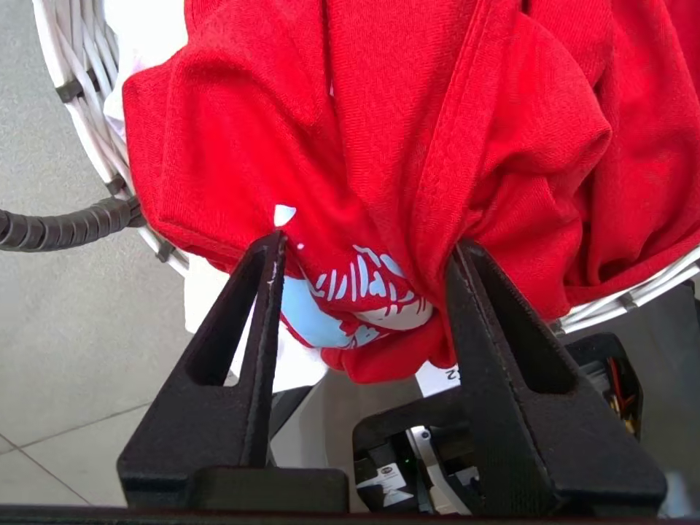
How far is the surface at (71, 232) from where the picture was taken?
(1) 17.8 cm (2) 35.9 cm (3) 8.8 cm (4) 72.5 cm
1
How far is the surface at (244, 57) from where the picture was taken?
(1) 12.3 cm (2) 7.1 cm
1
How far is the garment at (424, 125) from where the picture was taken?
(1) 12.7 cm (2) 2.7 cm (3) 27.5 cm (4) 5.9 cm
1
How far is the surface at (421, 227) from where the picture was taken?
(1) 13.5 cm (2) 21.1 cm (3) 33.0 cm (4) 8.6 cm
1
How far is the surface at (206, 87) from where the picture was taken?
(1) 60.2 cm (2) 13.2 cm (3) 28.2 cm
2
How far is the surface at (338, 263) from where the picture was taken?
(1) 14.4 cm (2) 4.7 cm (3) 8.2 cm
1
